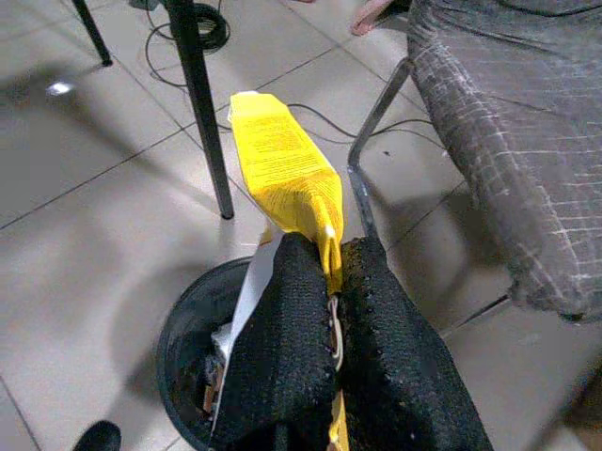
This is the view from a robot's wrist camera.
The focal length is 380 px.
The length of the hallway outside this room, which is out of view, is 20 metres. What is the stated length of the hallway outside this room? The stated length of the hallway is 20 metres.
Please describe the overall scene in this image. A dark gripper holds a crumpled yellow packet above a dark, round bin that stands on a pale tiled floor. A chair with a grey checked cover stands to the right, while slim dark legs of a piece of furniture and a dark cable are visible toward the upper left. Part of a person's bare foot can be seen near the top edge.
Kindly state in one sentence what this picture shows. The picture shows a dark gripper holding a yellow packet over an open bin, beside a chair with a grey checked cover.
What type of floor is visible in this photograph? A pale tiled floor.
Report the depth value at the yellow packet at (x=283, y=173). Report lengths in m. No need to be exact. 0.12
